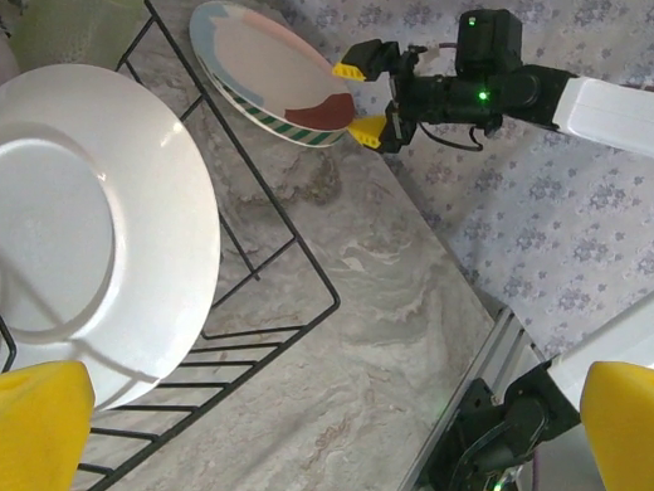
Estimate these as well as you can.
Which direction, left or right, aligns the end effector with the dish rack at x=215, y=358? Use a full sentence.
To line up with the dish rack at x=215, y=358, the gripper must shift left.
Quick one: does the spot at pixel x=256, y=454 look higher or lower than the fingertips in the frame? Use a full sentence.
In the frame, the spot at pixel x=256, y=454 appears lower than the fingertips.
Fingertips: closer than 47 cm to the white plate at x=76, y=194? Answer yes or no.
Yes
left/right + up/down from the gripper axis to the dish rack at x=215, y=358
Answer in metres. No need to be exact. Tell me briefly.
Move the gripper 0.10 m left and 0.22 m down.
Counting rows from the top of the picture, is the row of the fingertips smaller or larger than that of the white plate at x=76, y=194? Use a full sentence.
The row number is larger for the fingertips.
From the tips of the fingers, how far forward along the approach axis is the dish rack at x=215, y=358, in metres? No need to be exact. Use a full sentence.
The fingertips would come level with the dish rack at x=215, y=358 after a forward move of 0.25 m.
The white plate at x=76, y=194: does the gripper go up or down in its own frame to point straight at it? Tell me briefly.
You'd move down.
